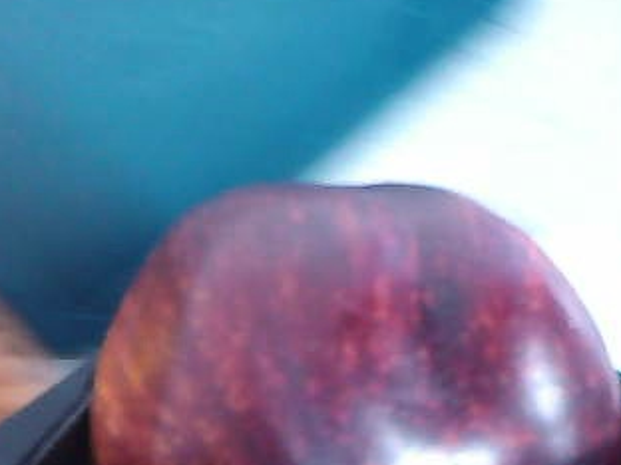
What's the distance from my viewpoint to the plum seen at (x=361, y=412) (cm)? A rough figure will do. Number only.

9

Distance of the surface at (x=42, y=462) from the lens (cm)? A rough figure will do. Number only.

10

Find the depth of the surface at (x=347, y=428). [cm] A rough figure will do. Number only.

9

Distance of the surface at (x=588, y=144) from the lens (cm)? A rough figure will do. Number only.

38

Would you say the surface at (x=118, y=251) sits under 15 centimeters away from the camera? Answer yes or no.

No.

